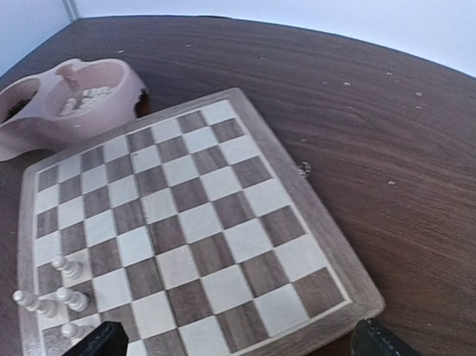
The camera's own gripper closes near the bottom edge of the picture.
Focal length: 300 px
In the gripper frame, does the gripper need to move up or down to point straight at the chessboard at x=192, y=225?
Down
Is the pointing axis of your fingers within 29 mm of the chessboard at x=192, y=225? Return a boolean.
False
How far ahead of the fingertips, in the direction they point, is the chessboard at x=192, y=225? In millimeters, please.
144 mm
